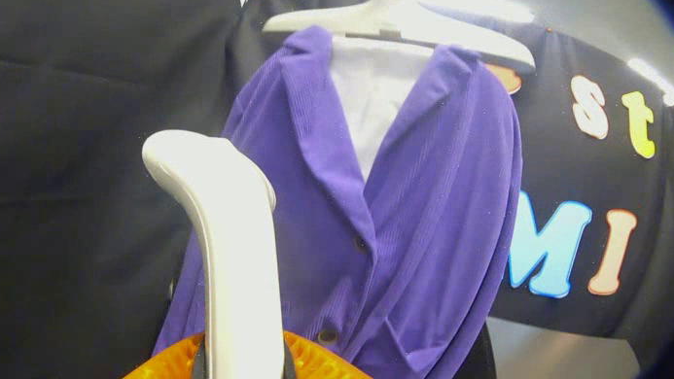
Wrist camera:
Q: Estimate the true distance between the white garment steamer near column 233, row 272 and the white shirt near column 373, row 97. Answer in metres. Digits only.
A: 0.300
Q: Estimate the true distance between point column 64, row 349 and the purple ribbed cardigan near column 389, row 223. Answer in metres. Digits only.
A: 0.936
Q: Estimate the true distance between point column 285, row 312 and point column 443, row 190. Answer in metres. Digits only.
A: 0.219
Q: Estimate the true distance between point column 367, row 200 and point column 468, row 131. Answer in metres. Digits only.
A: 0.136
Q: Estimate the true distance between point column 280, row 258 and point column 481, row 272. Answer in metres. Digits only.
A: 0.222
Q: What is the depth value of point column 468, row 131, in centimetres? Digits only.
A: 31.0
